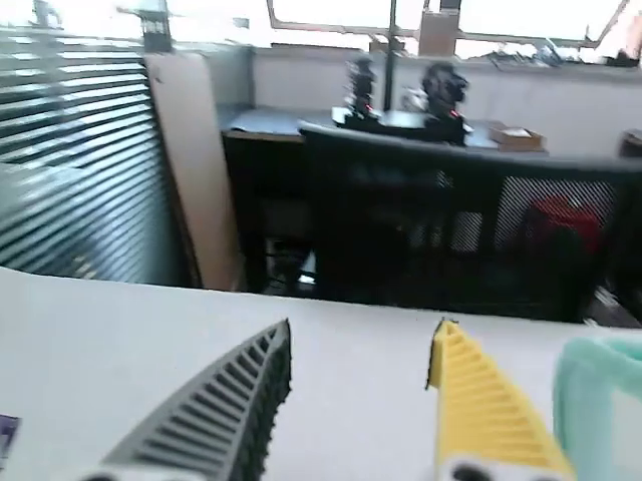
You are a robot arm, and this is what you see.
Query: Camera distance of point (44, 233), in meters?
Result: 0.768 m.
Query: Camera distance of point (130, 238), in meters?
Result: 1.004 m.
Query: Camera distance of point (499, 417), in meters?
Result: 0.087 m.
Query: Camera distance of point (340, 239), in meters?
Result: 0.721 m.
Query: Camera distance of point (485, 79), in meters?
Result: 2.151 m.
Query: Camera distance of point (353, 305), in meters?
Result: 0.529 m.
